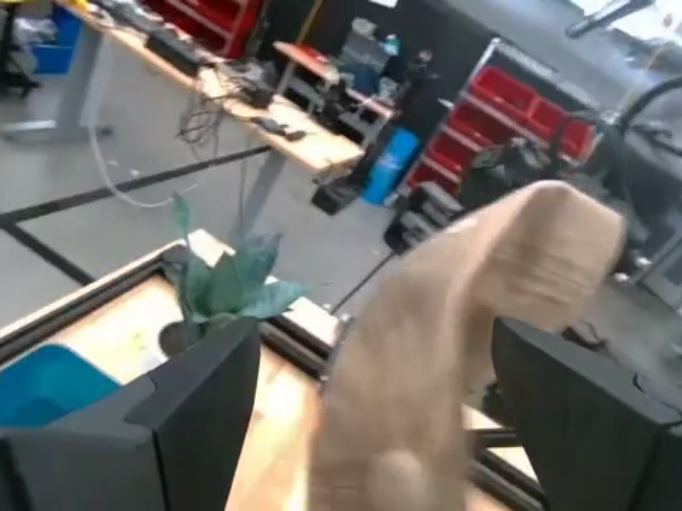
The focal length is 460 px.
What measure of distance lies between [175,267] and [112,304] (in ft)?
0.415

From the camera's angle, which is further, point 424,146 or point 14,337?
point 424,146

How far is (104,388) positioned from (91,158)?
256.0 centimetres

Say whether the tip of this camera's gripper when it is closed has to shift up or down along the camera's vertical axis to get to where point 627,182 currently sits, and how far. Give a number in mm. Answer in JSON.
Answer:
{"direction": "up", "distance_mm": 70}

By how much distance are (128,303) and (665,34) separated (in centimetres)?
500.4

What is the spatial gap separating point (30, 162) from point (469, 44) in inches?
149.74

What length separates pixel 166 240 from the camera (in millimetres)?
2341

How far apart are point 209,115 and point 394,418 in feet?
6.870

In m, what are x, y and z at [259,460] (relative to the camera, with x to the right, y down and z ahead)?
(-0.099, 0.249, 0.553)

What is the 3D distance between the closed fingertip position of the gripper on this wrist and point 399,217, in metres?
0.236

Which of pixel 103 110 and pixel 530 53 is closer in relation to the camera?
pixel 103 110

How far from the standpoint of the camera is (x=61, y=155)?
247.4 centimetres

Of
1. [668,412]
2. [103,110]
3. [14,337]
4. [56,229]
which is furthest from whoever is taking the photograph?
[103,110]

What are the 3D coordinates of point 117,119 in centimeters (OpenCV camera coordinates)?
(-153.6, -93.0, 313.4)

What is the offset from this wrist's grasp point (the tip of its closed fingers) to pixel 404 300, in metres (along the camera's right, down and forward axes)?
(0.008, -0.008, 0.014)

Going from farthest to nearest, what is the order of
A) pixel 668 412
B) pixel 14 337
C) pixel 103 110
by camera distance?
pixel 103 110 → pixel 14 337 → pixel 668 412

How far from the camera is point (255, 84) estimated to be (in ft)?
7.301

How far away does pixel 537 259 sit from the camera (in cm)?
14.5

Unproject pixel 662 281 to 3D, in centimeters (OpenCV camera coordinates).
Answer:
(327.9, 26.9, 467.2)

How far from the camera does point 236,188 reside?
10.666 ft

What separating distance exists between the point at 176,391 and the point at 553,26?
5.112 m

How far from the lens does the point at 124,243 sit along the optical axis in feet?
7.078

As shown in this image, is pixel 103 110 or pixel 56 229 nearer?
pixel 56 229

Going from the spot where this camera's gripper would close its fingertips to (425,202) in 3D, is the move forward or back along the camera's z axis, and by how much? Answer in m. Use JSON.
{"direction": "forward", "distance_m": 0.214}

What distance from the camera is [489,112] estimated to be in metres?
4.486

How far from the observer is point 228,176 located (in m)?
3.329

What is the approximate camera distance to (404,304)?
0.123 meters
